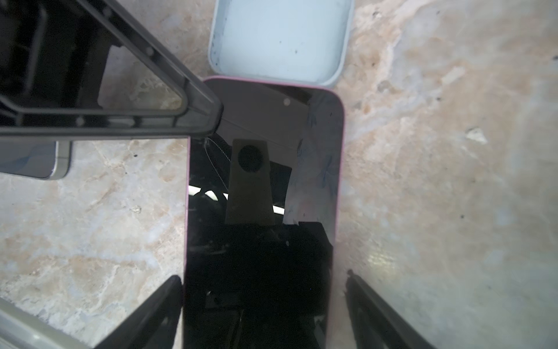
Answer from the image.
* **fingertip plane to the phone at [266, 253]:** 0.01 m
